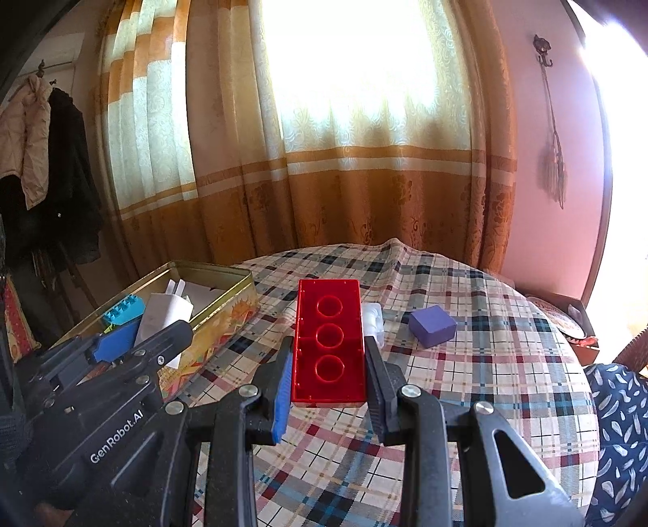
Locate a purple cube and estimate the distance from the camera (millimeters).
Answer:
[431, 326], 225 millimeters

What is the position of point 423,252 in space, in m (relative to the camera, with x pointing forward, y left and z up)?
(0.399, -0.163, 0.046)

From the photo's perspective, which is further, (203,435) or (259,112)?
(259,112)

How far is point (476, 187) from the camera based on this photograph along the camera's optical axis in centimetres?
48.7

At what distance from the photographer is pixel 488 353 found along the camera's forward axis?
0.646ft

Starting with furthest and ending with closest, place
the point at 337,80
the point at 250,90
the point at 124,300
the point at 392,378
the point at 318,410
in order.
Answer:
the point at 250,90 > the point at 337,80 > the point at 124,300 > the point at 318,410 > the point at 392,378

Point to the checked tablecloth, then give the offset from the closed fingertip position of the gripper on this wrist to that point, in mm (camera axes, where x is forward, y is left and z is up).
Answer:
(466, 365), offset (64, -127, -43)

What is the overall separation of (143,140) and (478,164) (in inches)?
51.21

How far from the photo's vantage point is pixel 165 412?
0.198 feet

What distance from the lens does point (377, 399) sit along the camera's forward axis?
7.6 cm

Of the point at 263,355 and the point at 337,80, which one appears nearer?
the point at 263,355

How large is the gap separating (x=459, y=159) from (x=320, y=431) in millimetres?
631

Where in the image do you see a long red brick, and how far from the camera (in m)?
[329, 341], 0.113 m

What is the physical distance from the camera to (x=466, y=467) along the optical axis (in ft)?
0.17

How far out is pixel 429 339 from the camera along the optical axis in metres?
0.22

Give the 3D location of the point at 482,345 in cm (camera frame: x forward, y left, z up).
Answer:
(20.7, -15.5, -6.6)

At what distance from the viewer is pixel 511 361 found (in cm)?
17.7

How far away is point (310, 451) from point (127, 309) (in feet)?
0.95

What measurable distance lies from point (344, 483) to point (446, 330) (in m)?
0.17

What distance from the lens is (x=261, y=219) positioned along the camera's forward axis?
0.80 metres
